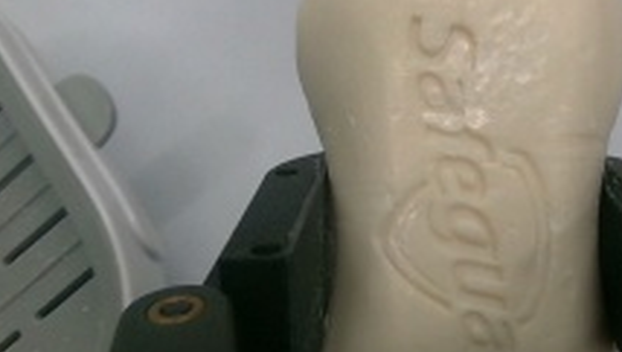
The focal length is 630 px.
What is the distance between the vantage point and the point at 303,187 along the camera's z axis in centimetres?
9.4

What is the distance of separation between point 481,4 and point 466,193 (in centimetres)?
2.5

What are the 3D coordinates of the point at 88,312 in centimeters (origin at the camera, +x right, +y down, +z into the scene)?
(-5.2, 3.3, 15.9)

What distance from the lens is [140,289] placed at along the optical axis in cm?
13.8

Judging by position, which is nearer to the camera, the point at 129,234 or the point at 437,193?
the point at 437,193

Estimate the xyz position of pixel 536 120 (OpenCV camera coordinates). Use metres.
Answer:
(0.030, -0.008, 0.082)

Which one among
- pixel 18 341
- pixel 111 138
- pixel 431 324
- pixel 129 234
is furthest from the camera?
pixel 111 138

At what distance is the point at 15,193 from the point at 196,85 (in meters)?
0.065

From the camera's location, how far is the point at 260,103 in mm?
207

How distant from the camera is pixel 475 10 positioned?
82 mm

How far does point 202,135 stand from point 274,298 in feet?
0.450

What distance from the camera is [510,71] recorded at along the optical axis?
8.2cm

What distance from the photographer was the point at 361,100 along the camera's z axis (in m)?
0.086

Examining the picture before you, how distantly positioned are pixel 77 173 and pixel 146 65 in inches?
3.34

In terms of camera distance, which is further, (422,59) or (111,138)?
(111,138)

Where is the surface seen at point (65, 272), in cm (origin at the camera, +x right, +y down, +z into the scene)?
(-5.8, 2.3, 16.2)

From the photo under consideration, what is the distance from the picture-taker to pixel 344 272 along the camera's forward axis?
0.089m

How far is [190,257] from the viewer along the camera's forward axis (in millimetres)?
198

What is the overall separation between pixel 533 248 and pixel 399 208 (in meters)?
0.019

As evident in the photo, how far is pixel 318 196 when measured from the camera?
9.3 cm

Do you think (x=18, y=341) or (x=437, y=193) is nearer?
(x=437, y=193)

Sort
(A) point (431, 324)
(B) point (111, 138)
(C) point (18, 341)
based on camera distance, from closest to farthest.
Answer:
(A) point (431, 324) → (C) point (18, 341) → (B) point (111, 138)

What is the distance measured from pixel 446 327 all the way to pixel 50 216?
11.6 cm
